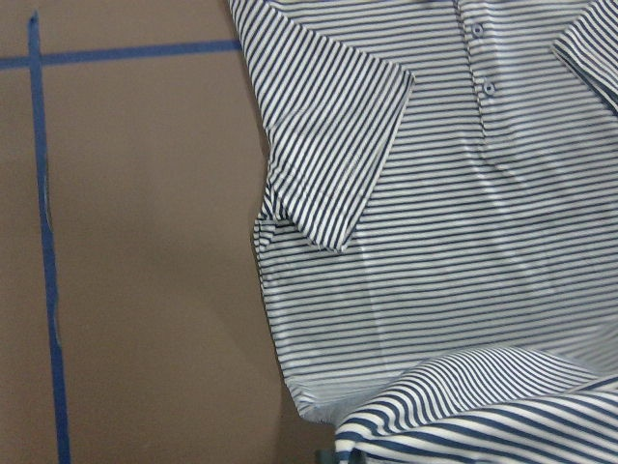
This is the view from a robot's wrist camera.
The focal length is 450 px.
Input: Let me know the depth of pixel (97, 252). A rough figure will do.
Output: 38cm.
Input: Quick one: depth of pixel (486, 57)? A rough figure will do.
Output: 39cm.
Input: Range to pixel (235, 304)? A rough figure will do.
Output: 38cm.
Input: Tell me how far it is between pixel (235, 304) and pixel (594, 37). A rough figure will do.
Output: 39cm.
